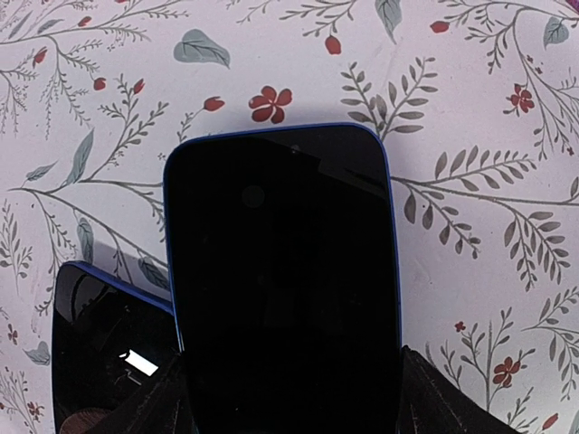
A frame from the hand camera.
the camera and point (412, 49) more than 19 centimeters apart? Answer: no
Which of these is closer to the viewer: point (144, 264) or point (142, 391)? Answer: point (142, 391)
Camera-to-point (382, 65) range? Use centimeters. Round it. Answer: 11
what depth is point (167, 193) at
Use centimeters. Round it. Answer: 9
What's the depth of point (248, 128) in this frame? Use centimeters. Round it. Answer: 11
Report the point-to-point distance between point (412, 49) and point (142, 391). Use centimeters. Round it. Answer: 15
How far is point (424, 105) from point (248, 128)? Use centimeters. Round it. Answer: 7
